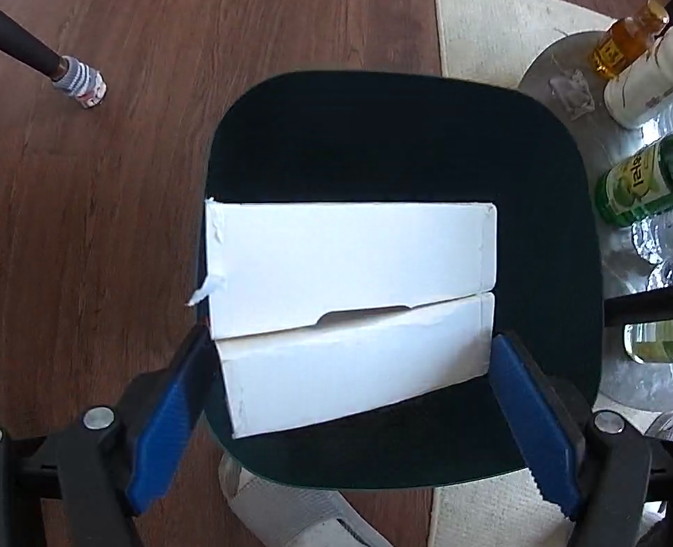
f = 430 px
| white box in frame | Yes. |
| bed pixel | Not visible. |
